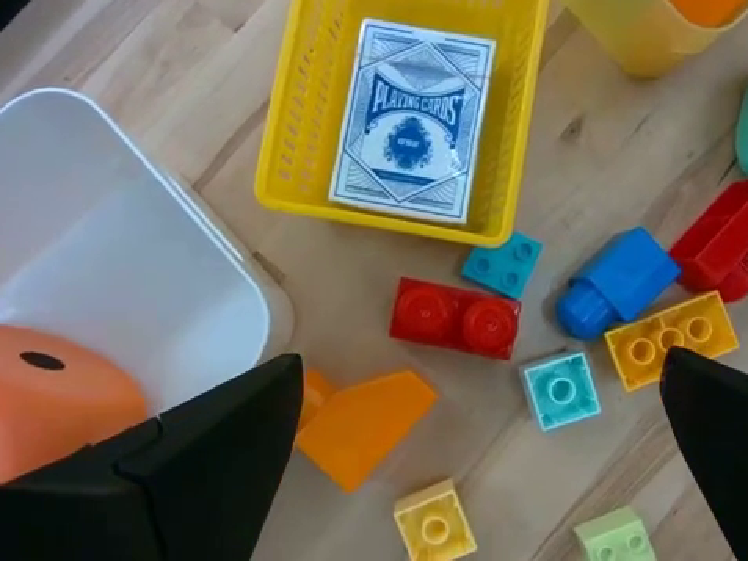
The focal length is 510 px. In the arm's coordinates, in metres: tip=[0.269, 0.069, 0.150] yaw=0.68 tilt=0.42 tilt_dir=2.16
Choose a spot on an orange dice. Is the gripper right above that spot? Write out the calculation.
Orange dice: at (33, 397)
Going straight down, the gripper lands at: (448, 341)
Error right in the image ≈ -0.165 m
Error up in the image ≈ -0.018 m
Image right, in the arm's axes = (cos(yaw), sin(yaw)) = (cos(0.68), sin(0.68)) = (0.778, 0.629)
Image up, in the arm's axes = (-sin(yaw), cos(yaw)) = (-0.629, 0.778)
Move = error right * image right + error up * image up = -0.165 * (0.778, 0.629) + (-0.018) * (-0.629, 0.778) = (-0.117, -0.118) m
Goal = tip + move = (0.269, 0.069) + (-0.117, -0.118) = (0.152, -0.049) m
Distance to move = sqrt((-0.117)^2 + (-0.118)^2) = 0.166 m
Lined up (within 0.02 m)? 0.166 >= 0.02, so no
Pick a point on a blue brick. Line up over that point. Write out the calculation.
Blue brick: at (501, 265)
Going straight down, the gripper lands at: (448, 341)
Error right in the image ≈ 0.027 m
Error up in the image ≈ 0.038 m
Image right, in the arm's axes = (cos(yaw), sin(yaw)) = (cos(0.68), sin(0.68)) = (0.778, 0.629)
Image up, in the arm's axes = (-sin(yaw), cos(yaw)) = (-0.629, 0.778)
Move = error right * image right + error up * image up = 0.027 * (0.778, 0.629) + 0.038 * (-0.629, 0.778) = (-0.003, 0.047) m
Goal = tip + move = (0.269, 0.069) + (-0.003, 0.047) = (0.266, 0.116) m
Distance to move = sqrt((-0.003)^2 + 0.047^2) = 0.047 m
Lined up before the move (within 0.02 m)? 0.047 >= 0.02, so no
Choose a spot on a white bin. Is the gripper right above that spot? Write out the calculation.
White bin: at (85, 254)
Going straight down, the gripper lands at: (448, 341)
Error right in the image ≈ -0.190 m
Error up in the image ≈ 0.046 m
Image right, in the arm's axes = (cos(yaw), sin(yaw)) = (cos(0.68), sin(0.68)) = (0.778, 0.629)
Image up, in the arm's axes = (-sin(yaw), cos(yaw)) = (-0.629, 0.778)
Move = error right * image right + error up * image up = -0.190 * (0.778, 0.629) + 0.046 * (-0.629, 0.778) = (-0.177, -0.084) m
Goal = tip + move = (0.269, 0.069) + (-0.177, -0.084) = (0.092, -0.015) m
Distance to move = sqrt((-0.177)^2 + (-0.084)^2) = 0.196 m
Lined up (within 0.02 m)? 0.196 >= 0.02, so no
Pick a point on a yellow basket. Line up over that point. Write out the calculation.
Yellow basket: at (301, 195)
Going straight down, the gripper lands at: (448, 341)
Error right in the image ≈ -0.069 m
Error up in the image ≈ 0.070 m
Image right, in the arm's axes = (cos(yaw), sin(yaw)) = (cos(0.68), sin(0.68)) = (0.778, 0.629)
Image up, in the arm's axes = (-sin(yaw), cos(yaw)) = (-0.629, 0.778)
Move = error right * image right + error up * image up = -0.069 * (0.778, 0.629) + 0.070 * (-0.629, 0.778) = (-0.098, 0.011) m
Goal = tip + move = (0.269, 0.069) + (-0.098, 0.011) = (0.171, 0.080) m
Distance to move = sqrt((-0.098)^2 + 0.011^2) = 0.099 m
Lined up before the move (within 0.02 m)? 0.099 >= 0.02, so no
